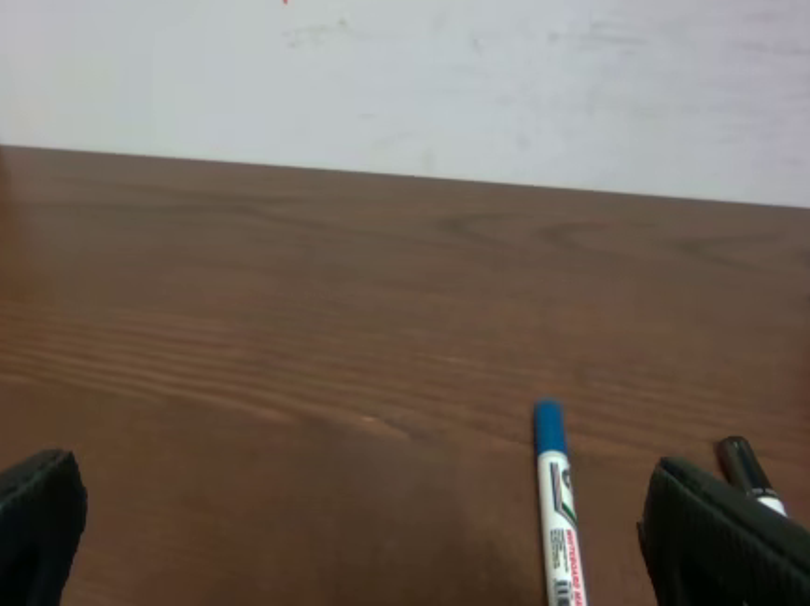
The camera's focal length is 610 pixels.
Seen from the wrist camera, the blue marker @ (553, 493) sits off the gripper axis vertically, at 5.5 inches down.
The distance from the fingertips to the black marker @ (745, 472) is 11.0 inches.
The blue marker @ (553, 493) lies at roughly 10.9 inches from the camera.
The side-to-side move that centers the gripper on the blue marker @ (553, 493) is 3.5 inches to the right.
